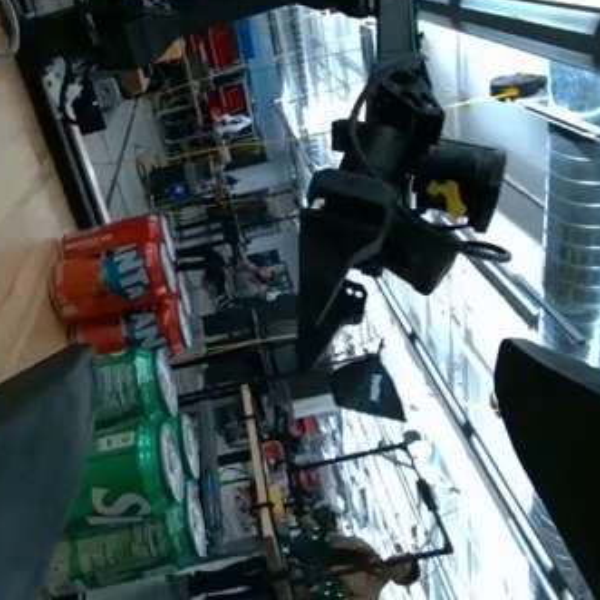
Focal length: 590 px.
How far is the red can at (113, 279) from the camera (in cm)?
66.9
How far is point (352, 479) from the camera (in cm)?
401.6
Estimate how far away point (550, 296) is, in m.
3.455
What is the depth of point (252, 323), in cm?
397.9
